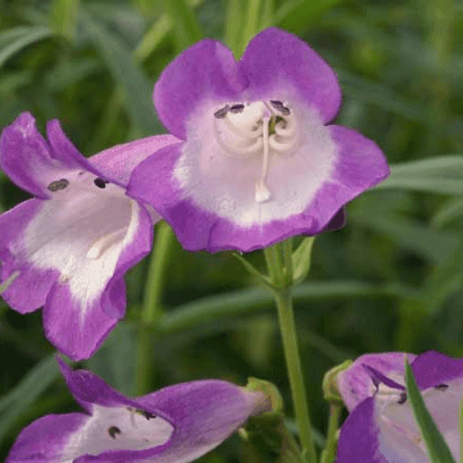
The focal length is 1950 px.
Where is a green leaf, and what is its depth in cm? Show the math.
Location: (266, 301)
Edges: (153, 327), (414, 292)
Size in the image = √((414 − 153)² + (327 − 292)²) = 263 px
Real size ≈ 4.7 cm
Depth = focal length × real size ÷ size in the image = 1950 × 4.7 ÷ 263 = 34.8 cm
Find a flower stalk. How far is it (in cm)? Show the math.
Location: (152, 306)
Edges: (139, 393), (165, 222)
Size in the image = √((165 − 139)² + (393 − 222)²) = 173 px
Real size ≈ 2.9 cm
Depth = focal length × real size ÷ size in the image = 1950 × 2.9 ÷ 173 = 32.7 cm
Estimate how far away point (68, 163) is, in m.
0.246
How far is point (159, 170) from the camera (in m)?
0.244
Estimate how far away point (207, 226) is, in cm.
24.3
